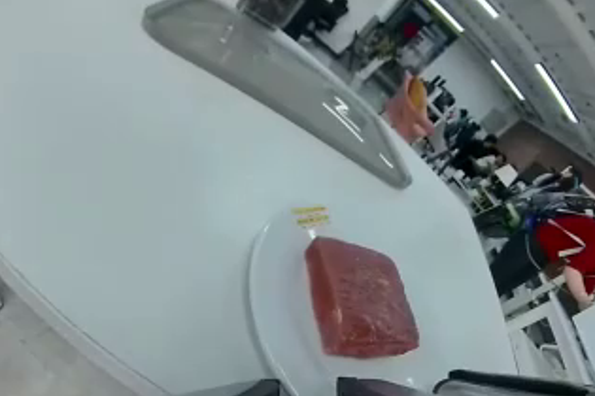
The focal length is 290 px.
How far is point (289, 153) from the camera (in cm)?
23.0
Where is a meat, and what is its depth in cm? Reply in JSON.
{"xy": [359, 300], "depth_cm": 13.8}
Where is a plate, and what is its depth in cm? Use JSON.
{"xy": [274, 297], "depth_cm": 13.3}
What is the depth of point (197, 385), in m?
0.092
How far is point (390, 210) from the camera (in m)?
0.295
